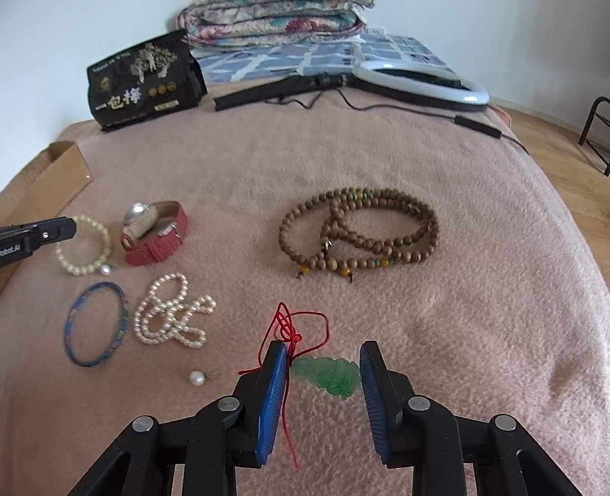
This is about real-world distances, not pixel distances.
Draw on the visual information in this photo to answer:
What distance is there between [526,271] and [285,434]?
0.646 feet

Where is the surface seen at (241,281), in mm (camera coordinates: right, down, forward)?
(-41, 21, 185)

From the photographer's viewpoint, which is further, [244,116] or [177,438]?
[244,116]

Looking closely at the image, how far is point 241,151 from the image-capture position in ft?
0.988

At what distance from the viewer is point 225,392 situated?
13.8 centimetres

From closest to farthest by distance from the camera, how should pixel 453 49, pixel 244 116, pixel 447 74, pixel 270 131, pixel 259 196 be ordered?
1. pixel 259 196
2. pixel 270 131
3. pixel 244 116
4. pixel 447 74
5. pixel 453 49

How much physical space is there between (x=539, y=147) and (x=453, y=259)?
1.305 m

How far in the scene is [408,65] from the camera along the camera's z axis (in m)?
0.507

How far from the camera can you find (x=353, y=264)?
0.179 metres

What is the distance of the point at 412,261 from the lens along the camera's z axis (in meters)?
0.177

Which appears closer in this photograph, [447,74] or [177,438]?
[177,438]

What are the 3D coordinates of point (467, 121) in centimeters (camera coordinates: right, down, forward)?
(21.4, -17.7, 32.2)

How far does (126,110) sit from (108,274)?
394mm

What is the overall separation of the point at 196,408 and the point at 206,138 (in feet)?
1.028

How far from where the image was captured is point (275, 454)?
0.376ft

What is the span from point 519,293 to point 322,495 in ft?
0.581

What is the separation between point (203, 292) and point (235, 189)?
0.107m

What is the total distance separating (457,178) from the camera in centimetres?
24.3

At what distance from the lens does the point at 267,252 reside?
200mm

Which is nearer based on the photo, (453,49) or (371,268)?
(371,268)

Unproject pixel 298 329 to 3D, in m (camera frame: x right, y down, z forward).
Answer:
(-0.004, 0.046, 0.160)

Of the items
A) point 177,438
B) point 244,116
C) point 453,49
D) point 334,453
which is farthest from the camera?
point 453,49

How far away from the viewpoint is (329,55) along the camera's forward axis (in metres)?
0.696
